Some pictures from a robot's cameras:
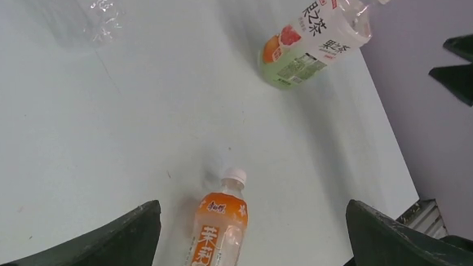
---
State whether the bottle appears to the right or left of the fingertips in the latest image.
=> right
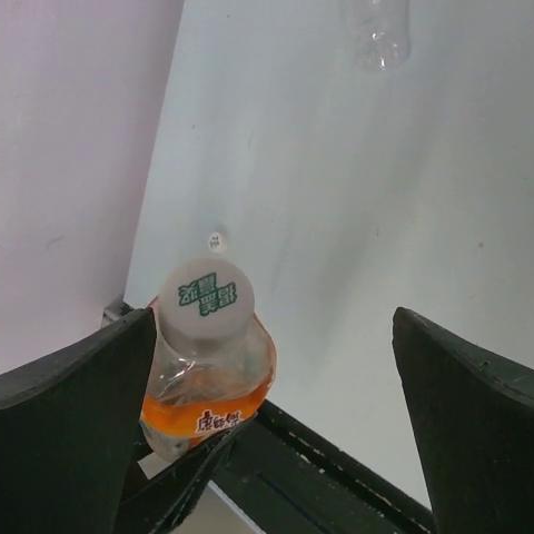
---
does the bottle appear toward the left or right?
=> right
